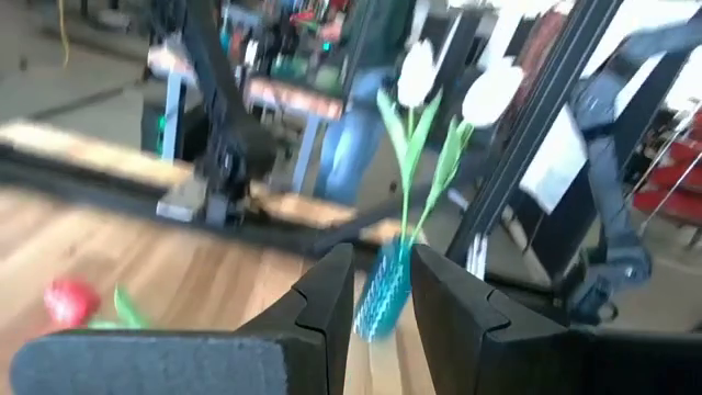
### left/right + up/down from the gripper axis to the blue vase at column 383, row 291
right: 2.3 cm and down: 18.3 cm

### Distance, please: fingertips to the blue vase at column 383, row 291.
31.4 cm

